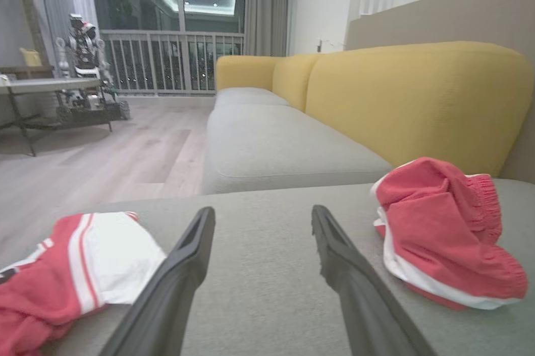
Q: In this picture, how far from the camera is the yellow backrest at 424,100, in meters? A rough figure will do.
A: About 0.66 m.
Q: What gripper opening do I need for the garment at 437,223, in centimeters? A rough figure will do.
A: About 12 cm.
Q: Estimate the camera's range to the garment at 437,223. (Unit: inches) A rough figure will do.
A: About 9 in.
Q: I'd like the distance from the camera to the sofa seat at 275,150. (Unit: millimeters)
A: About 724 mm.
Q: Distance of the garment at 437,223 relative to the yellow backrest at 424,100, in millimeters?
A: About 566 mm.
